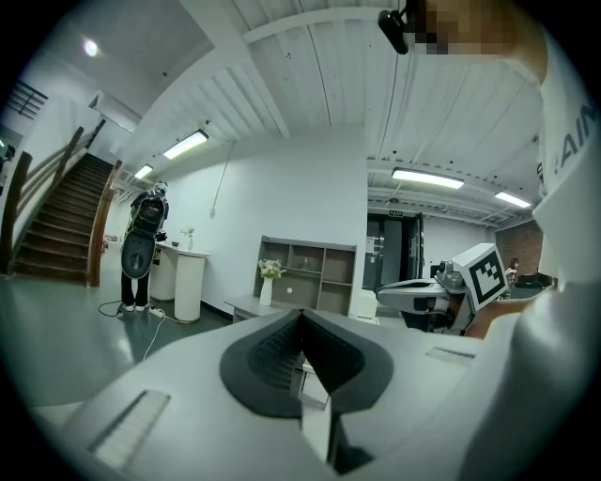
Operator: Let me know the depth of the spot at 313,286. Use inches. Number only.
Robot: 49.1
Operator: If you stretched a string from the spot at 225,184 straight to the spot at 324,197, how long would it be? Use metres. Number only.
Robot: 1.424
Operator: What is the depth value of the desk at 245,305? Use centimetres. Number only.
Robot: 99.0
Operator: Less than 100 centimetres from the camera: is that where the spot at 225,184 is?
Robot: no
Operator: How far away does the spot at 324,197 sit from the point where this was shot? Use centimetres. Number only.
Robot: 137.5
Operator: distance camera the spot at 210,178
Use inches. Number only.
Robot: 77.2
